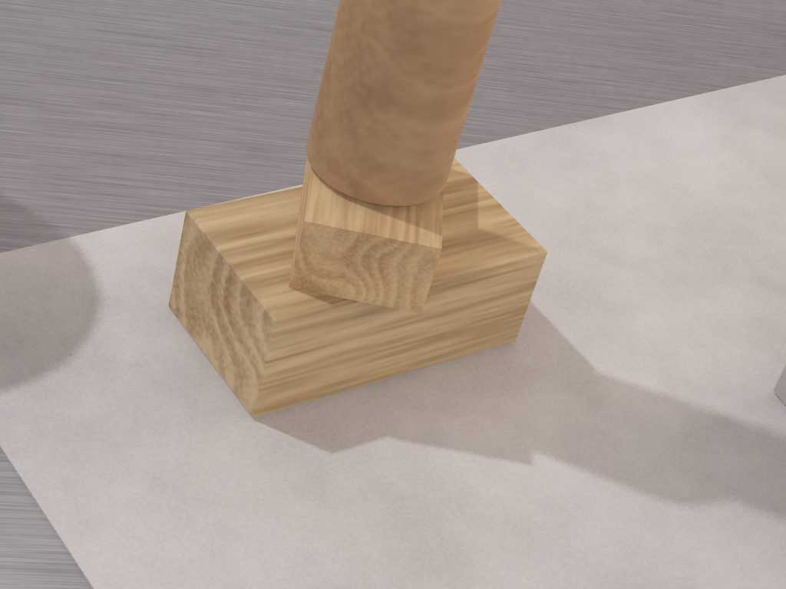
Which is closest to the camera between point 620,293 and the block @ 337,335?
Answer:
The block @ 337,335.
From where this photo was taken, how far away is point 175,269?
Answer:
44 centimeters.
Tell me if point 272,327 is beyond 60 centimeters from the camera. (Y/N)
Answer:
N.
